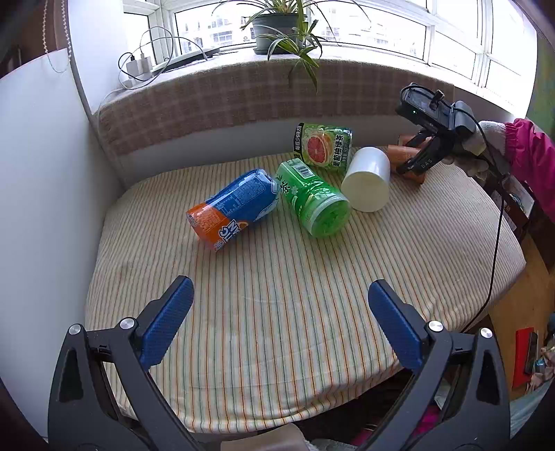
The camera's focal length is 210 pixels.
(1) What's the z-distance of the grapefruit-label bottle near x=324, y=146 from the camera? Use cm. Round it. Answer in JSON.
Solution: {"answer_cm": 34}
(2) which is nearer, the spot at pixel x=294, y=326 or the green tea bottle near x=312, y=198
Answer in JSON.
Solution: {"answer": "spot at pixel x=294, y=326"}
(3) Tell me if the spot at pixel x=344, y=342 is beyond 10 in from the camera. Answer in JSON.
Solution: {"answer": false}
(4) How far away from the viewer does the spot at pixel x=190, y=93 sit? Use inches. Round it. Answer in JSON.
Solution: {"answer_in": 13}
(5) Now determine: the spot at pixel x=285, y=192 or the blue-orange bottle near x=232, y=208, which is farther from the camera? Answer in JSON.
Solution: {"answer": "spot at pixel x=285, y=192"}
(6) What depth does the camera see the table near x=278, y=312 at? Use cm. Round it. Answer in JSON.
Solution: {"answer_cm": 23}
